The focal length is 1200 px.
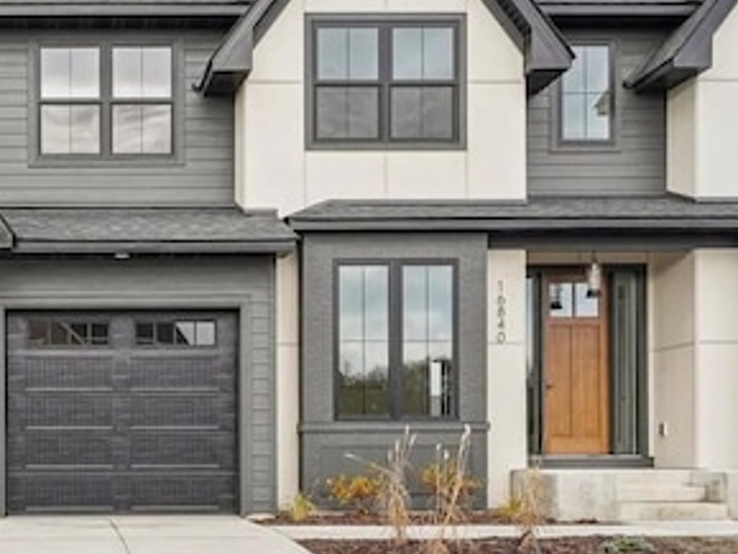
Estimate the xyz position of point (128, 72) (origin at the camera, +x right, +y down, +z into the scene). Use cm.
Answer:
(-307, -262, 1513)

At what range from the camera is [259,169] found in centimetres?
1469

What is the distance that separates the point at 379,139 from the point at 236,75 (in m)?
1.93

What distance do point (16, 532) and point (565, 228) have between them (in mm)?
7389

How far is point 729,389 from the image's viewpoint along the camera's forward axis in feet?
51.1

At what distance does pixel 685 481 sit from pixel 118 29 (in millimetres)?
9009

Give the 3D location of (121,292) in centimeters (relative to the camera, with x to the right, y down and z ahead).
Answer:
(-293, 18, 1397)

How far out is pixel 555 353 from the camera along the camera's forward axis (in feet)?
54.7

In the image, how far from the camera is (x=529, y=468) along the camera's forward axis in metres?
15.1

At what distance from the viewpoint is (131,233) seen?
45.0 ft

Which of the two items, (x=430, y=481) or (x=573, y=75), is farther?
(x=573, y=75)

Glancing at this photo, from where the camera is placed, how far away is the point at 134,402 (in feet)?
46.2

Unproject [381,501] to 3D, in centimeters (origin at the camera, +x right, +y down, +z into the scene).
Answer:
(13, 251, 1352)

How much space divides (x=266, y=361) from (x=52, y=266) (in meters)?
2.79

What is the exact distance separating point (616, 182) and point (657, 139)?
830mm

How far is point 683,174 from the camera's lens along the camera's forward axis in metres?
16.0

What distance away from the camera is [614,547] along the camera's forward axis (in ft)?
37.3

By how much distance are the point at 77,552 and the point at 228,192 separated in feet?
19.0

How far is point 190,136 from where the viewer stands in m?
15.2
